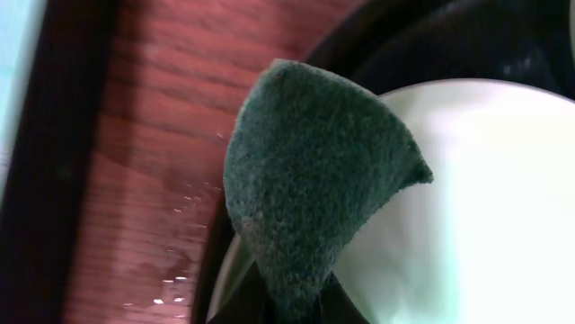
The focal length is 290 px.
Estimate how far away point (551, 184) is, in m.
0.123
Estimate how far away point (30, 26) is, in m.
0.115
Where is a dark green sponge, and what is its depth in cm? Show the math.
Location: (324, 154)
Edge pixels: (243, 240), (375, 96)
Size in pixels = √((375 − 243)² + (240 − 96)²) = 195 px
Physical size ≈ 5.1 cm
Distance from the camera = focal length × physical size / size in pixels = 290 × 5.1 / 195 = 7.6 cm
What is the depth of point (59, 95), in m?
0.114
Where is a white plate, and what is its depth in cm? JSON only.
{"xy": [460, 256], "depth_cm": 12.0}
